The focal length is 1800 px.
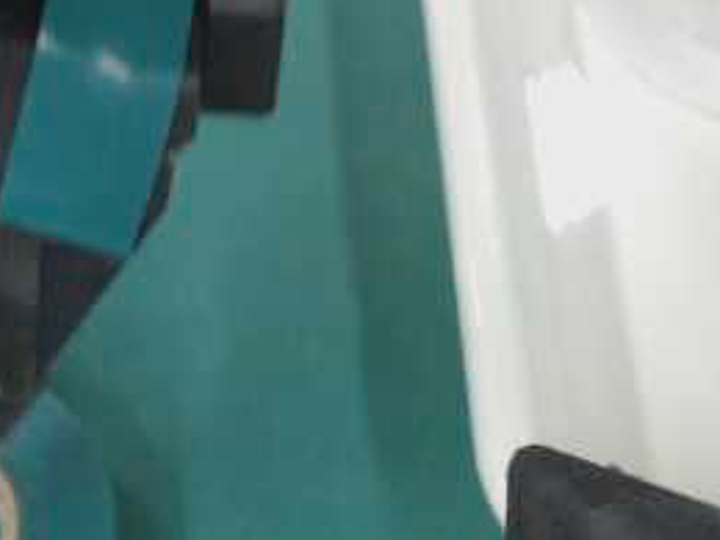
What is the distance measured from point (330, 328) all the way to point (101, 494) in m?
0.062

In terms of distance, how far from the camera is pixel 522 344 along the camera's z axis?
31.5 cm

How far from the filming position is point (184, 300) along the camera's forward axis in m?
0.346

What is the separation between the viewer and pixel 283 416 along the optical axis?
0.335 meters

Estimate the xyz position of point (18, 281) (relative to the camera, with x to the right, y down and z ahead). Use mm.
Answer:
(-42, 1, 218)

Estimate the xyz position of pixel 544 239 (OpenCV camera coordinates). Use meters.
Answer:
(0.036, -0.006, 0.358)

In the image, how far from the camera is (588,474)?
0.468 ft

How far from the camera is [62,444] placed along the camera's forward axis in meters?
0.310

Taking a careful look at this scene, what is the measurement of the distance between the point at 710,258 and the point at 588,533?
24.1cm

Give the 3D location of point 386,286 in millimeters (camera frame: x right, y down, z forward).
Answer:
(5, 3, 352)

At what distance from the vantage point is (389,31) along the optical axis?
0.384 metres

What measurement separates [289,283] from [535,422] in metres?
0.064

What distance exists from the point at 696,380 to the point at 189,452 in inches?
3.87

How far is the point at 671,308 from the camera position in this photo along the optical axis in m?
0.357

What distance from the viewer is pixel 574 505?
0.134m

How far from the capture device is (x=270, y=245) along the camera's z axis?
1.161 feet

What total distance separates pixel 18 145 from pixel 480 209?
0.137 m
